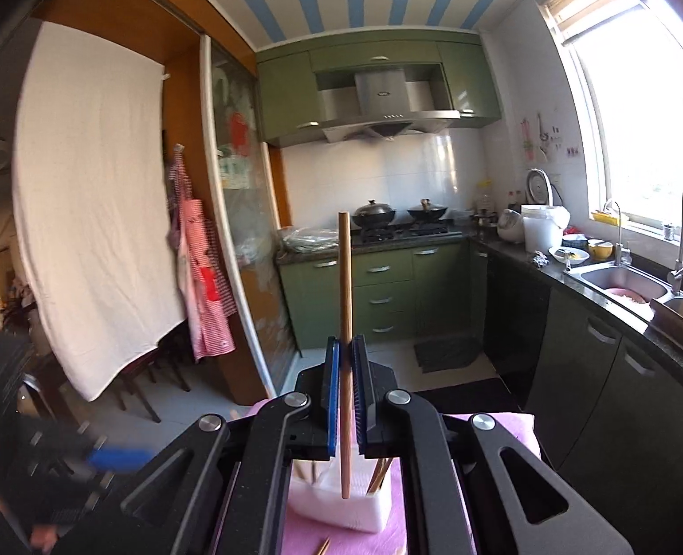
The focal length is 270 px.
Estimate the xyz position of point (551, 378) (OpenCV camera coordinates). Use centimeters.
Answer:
(83.5, 39.8, 79.1)

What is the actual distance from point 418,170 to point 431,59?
94.6cm

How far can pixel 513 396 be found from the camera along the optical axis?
1.15 meters

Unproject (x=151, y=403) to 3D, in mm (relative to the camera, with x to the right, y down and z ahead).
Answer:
(-1427, 945, 1527)

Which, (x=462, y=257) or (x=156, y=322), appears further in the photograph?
(x=462, y=257)

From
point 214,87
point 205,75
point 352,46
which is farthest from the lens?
point 352,46

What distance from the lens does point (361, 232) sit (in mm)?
2047

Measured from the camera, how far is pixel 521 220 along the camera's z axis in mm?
1166

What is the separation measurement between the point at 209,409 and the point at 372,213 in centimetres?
172.7

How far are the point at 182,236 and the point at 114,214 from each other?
0.38 metres

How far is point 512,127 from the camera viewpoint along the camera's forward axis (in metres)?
1.46

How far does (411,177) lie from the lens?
81.33 inches

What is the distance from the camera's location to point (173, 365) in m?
1.73

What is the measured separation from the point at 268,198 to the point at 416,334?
1430mm

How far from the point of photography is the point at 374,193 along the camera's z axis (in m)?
2.11

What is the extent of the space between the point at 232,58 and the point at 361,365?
1.88 m

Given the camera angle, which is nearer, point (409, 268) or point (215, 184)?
point (215, 184)

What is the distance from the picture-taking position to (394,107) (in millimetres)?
1637

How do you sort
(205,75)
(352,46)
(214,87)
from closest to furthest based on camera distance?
(205,75), (214,87), (352,46)

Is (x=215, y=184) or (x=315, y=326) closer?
(x=215, y=184)

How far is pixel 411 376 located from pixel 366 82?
6.738ft

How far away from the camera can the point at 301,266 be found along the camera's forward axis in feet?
5.85

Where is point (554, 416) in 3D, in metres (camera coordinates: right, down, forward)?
(0.848, 0.548, 0.730)
